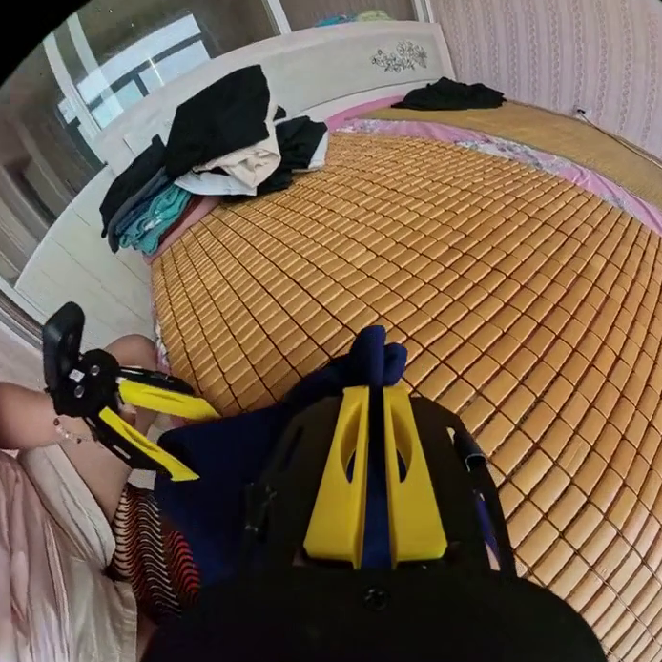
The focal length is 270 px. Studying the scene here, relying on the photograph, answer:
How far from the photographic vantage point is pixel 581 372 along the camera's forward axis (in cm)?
19.3

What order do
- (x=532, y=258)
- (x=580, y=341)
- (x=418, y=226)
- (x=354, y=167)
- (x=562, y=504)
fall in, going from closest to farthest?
(x=562, y=504) → (x=580, y=341) → (x=532, y=258) → (x=418, y=226) → (x=354, y=167)

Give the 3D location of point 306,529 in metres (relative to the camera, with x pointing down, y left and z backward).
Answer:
(0.049, 0.008, -0.055)

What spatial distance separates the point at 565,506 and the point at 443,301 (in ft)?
0.834

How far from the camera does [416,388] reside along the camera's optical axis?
0.246 meters

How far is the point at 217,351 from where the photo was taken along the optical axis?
0.381 m

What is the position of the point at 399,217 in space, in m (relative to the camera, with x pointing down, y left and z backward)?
(-0.200, -0.110, -0.441)

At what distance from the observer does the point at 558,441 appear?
165 millimetres

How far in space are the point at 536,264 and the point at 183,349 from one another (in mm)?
545

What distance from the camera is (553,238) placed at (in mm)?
311

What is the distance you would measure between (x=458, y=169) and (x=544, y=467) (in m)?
0.607

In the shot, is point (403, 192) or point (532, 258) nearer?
point (532, 258)

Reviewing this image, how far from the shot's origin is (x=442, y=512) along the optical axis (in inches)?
2.10

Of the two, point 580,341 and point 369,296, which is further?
point 369,296

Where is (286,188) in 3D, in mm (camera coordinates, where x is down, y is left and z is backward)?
(-374, 124, -666)

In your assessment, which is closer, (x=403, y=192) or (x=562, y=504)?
(x=562, y=504)

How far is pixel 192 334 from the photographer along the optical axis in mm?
432

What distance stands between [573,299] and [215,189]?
80.3 centimetres

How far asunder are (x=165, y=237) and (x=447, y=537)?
940 millimetres

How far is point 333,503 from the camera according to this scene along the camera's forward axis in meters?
0.061

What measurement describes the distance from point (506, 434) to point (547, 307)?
0.171 m

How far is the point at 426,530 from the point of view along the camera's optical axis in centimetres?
5.0

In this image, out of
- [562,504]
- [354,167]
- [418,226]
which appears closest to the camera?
[562,504]
